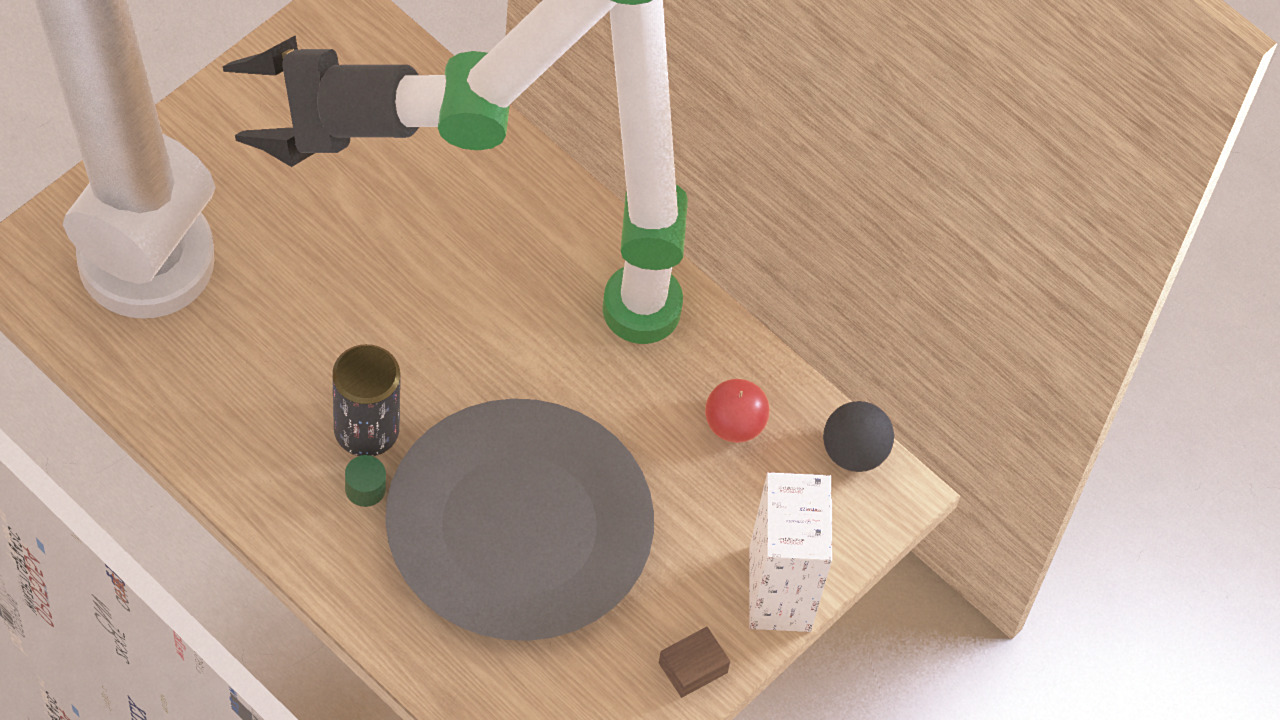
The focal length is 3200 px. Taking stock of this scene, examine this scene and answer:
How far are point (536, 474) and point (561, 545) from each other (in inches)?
3.23

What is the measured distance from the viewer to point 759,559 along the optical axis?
3.073m

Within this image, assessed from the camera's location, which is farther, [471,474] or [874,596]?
[874,596]

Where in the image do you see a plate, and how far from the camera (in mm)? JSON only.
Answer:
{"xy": [519, 519], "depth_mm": 3176}

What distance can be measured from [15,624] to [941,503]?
3.041 feet

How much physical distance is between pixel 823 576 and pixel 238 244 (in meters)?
0.728

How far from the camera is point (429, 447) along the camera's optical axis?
319.2cm

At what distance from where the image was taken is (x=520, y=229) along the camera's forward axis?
3.342 meters

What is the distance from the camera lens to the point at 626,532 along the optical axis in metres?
3.168

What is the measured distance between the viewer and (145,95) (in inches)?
118.97

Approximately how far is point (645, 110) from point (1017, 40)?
0.436 metres

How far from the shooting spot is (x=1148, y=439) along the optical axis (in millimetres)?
4171

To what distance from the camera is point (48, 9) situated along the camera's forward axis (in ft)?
9.426

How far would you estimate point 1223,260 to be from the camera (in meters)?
4.312

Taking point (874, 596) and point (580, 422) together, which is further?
point (874, 596)

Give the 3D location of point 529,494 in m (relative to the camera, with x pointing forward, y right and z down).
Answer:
(3.190, -0.110, 0.134)

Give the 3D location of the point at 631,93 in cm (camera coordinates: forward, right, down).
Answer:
(291.6, -0.8, -24.3)

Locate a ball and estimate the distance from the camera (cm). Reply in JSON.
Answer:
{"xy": [858, 436], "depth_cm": 317.7}
